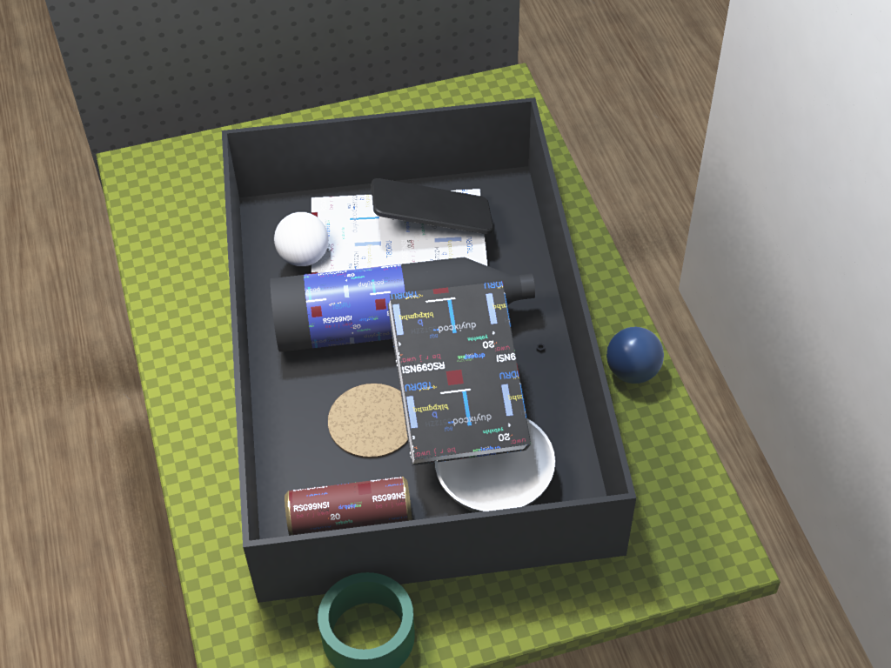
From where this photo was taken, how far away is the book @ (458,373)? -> 5.1ft.
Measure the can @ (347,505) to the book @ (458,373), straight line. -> 0.6ft.
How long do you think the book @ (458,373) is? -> 0.6ft.
